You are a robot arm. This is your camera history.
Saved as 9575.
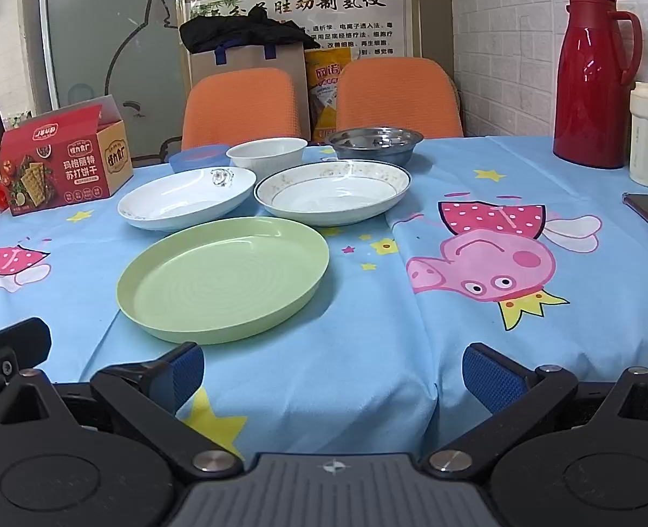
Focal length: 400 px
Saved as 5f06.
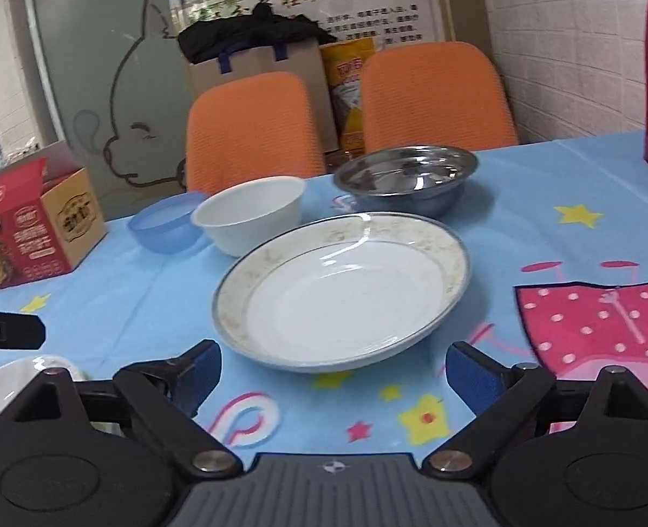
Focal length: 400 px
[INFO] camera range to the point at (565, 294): 23.6 centimetres
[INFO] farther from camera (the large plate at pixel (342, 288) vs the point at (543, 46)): the point at (543, 46)
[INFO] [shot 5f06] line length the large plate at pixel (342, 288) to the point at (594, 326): 18.0 centimetres
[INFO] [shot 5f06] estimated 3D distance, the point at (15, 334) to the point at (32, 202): 37.8 centimetres
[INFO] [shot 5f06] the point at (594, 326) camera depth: 20.2 centimetres
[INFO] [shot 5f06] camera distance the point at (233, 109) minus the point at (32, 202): 53.2 centimetres
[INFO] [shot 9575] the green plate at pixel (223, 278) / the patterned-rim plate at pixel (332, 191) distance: 20.6 centimetres
